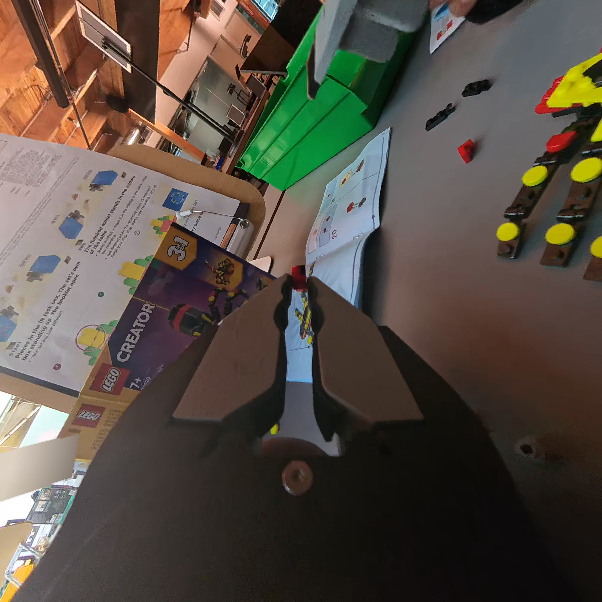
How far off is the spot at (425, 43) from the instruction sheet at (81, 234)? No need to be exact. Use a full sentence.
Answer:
The segment joining the instruction sheet at (81, 234) and the spot at (425, 43) has a length of 0.46 m.
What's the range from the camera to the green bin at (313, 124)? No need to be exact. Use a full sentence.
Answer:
The range from the camera to the green bin at (313, 124) is 0.32 m.
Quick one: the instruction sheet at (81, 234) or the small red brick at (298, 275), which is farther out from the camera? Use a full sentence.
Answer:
Of the small red brick at (298, 275) and the instruction sheet at (81, 234), the more remote from the camera is the instruction sheet.
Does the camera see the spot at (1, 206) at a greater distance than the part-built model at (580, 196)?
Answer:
Yes.
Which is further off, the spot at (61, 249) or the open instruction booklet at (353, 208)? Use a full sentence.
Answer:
In terms of distance to the camera, between the spot at (61, 249) and the open instruction booklet at (353, 208) the larger belongs to the spot at (61, 249).
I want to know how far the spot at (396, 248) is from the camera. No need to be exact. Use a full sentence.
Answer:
The spot at (396, 248) appears at a camera distance of 0.19 m.
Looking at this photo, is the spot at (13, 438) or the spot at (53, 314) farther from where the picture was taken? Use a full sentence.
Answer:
Of the spot at (13, 438) and the spot at (53, 314), the more remote from the camera is the spot at (13, 438).
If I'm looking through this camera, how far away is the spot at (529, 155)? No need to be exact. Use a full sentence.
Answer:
The z-distance from the camera to the spot at (529, 155) is 0.13 m.
